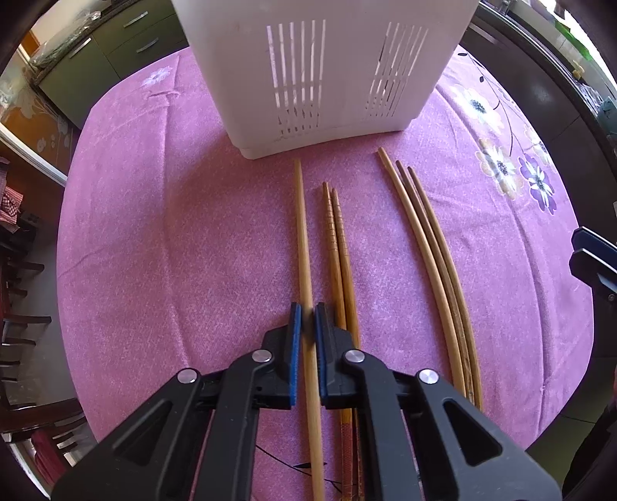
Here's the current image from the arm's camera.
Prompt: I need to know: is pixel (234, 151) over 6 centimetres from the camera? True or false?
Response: true

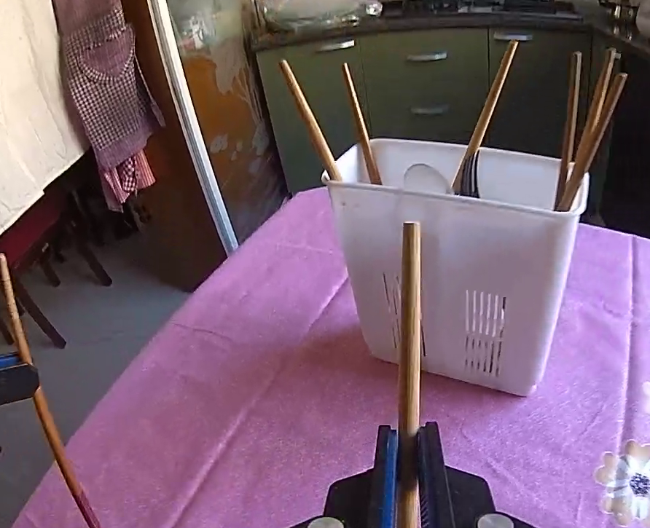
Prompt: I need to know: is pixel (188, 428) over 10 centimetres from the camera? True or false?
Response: true

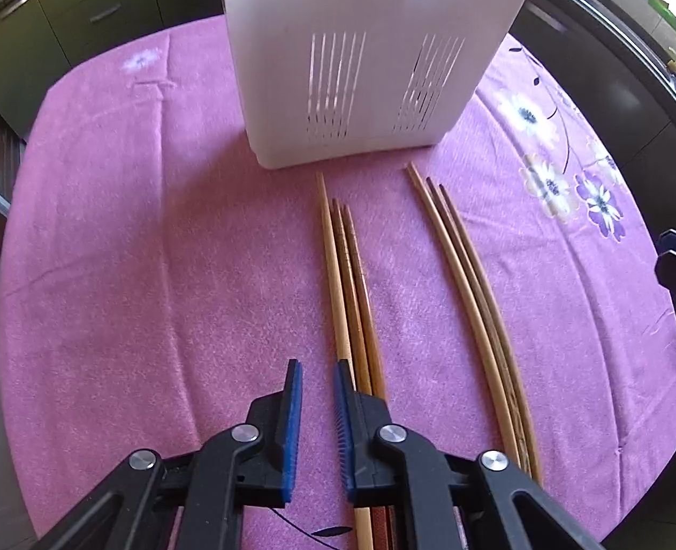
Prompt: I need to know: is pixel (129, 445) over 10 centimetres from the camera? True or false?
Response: true

